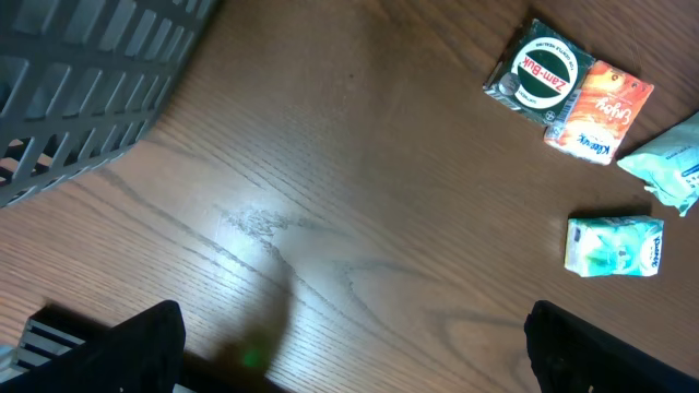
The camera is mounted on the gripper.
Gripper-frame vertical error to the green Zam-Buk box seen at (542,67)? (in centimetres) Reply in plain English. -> Move 4.1 centimetres up.
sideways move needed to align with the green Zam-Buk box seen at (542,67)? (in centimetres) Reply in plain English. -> Something like 15.5 centimetres right.
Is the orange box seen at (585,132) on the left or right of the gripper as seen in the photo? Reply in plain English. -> My answer: right.
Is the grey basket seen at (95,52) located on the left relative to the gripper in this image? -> Yes.
